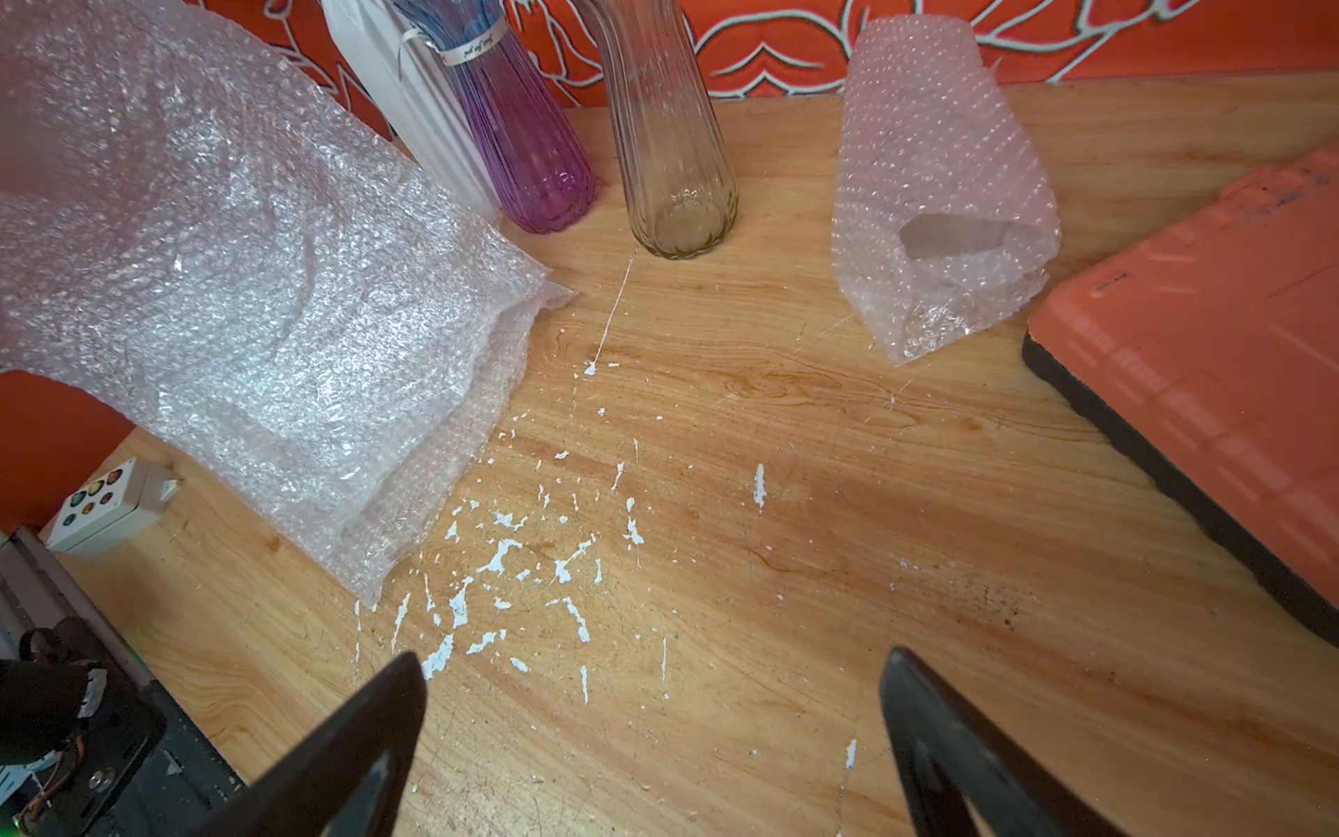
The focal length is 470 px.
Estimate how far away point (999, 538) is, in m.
0.261
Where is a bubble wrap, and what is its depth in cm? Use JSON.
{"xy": [248, 277], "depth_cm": 32.9}
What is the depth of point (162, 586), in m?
0.424
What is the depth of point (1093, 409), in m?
0.265
